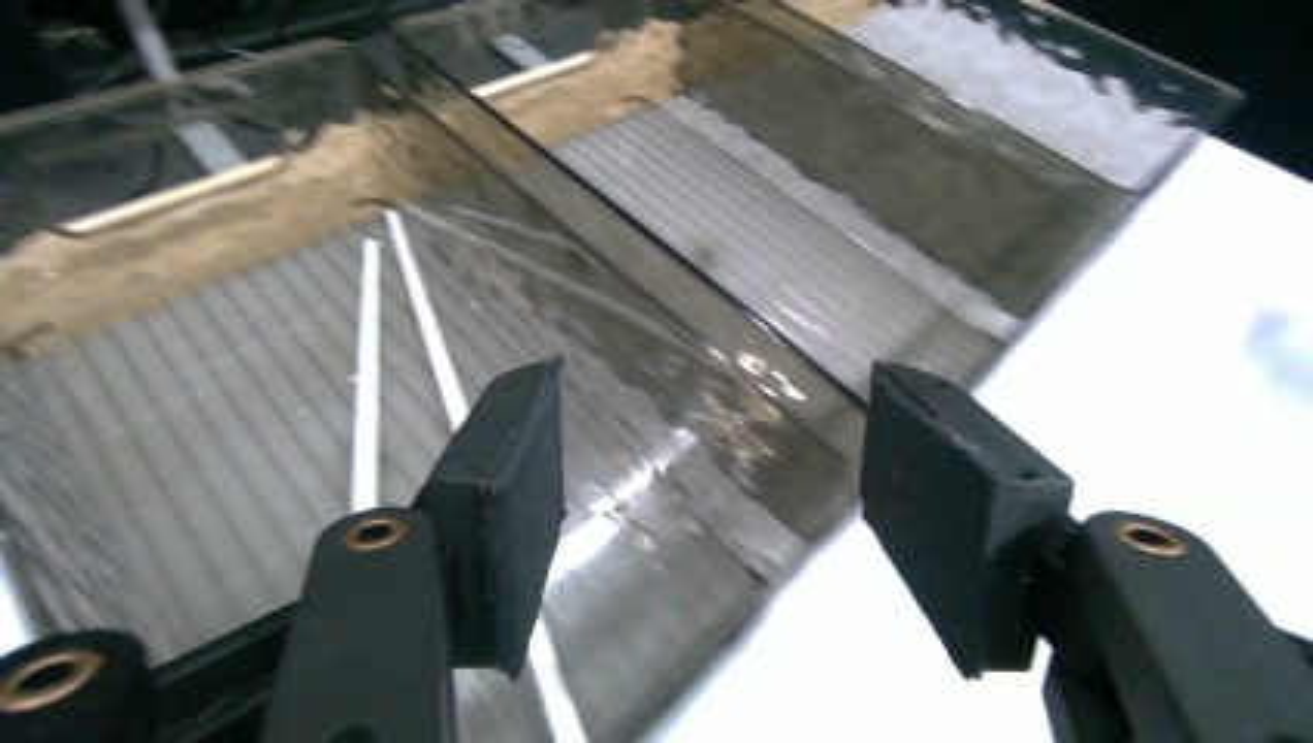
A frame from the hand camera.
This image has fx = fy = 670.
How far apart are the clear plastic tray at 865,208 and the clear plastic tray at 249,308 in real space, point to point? Best guess: 0.285 m.
